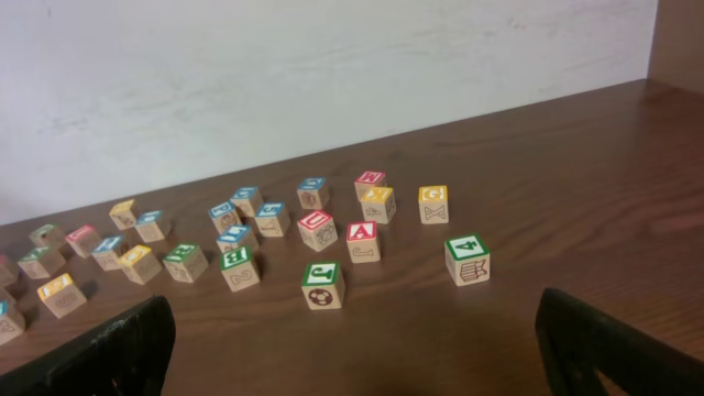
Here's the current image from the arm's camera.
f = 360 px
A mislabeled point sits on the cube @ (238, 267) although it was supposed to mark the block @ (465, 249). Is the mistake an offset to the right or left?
left

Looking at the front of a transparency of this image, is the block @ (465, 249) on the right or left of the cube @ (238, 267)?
right

